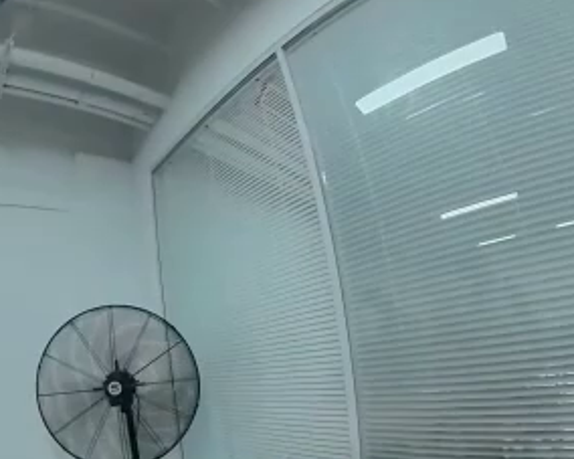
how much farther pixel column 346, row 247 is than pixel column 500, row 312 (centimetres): 31.5
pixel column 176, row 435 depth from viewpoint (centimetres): 112.7
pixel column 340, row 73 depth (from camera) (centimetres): 120.1
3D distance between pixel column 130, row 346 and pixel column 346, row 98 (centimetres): 137.7
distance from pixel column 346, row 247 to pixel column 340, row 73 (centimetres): 66.8
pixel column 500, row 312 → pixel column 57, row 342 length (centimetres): 162.4
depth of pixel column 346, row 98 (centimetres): 116.3
